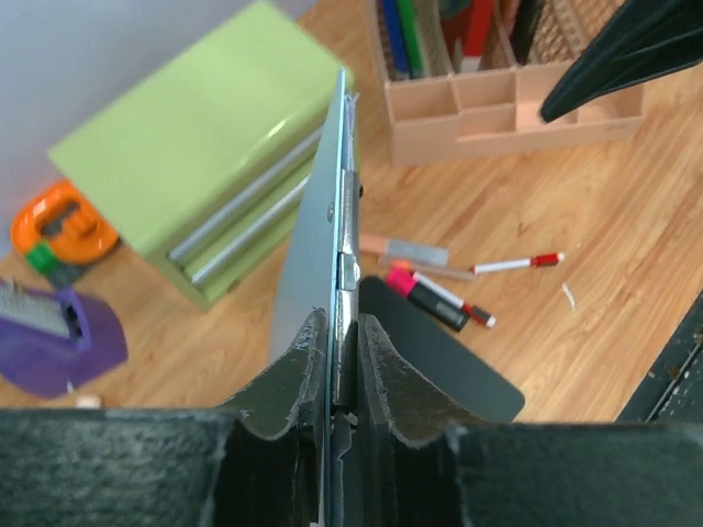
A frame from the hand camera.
Say which is nearer to the lens: the surface at <54, 259> or the surface at <293, 433>.
the surface at <293, 433>

Based on this photo, what's the distance between the surface at <623, 43> and the surface at <259, 423>? Roughly is fine.
225 millimeters

Estimate how far from the lens the surface at <623, 43> is. Roughly is fine.
207 millimeters

What distance is the surface at <259, 423> from the camera at? Roughly is fine.
69 millimeters

How much distance separates the camera from the surface at <168, 394>? Roughly is fine.
541 millimeters

Distance of the surface at <78, 142> from the lens? Roughly is fine.
447 millimeters

What's the depth to the surface at <245, 99>? Roughly is fine.
468 millimeters

need distance the surface at <293, 433> to the surface at <245, 99>
Roughly is fine.
454 millimeters

